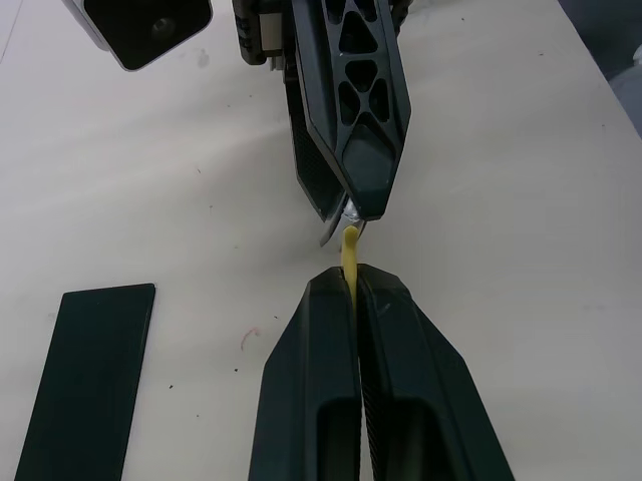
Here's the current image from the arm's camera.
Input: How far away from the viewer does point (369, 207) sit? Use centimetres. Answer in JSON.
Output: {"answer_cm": 9.3}
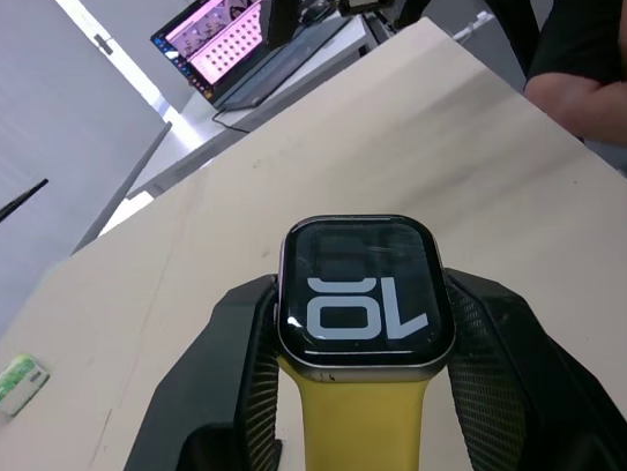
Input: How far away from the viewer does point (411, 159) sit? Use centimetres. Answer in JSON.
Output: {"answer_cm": 41.3}
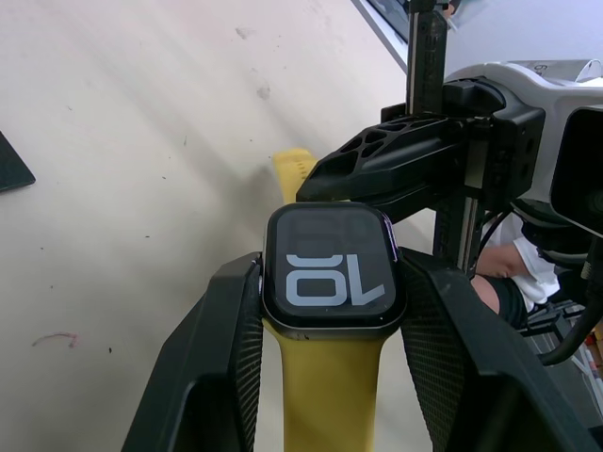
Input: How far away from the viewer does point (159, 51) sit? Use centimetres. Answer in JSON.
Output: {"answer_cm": 22.7}
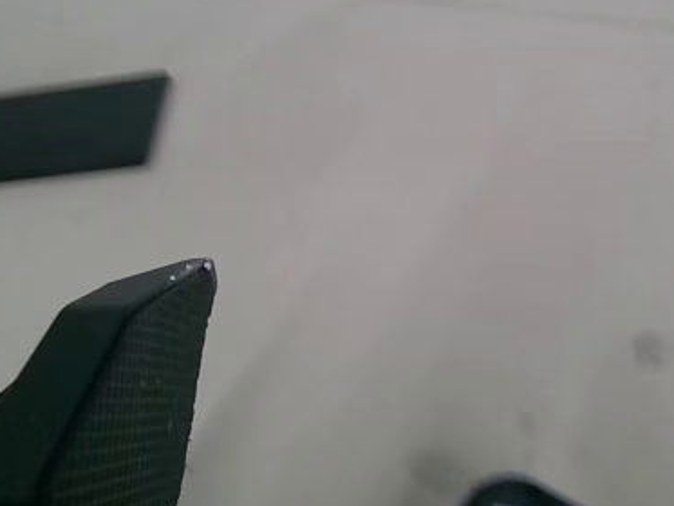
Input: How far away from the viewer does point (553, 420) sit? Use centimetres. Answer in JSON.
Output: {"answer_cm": 14.2}
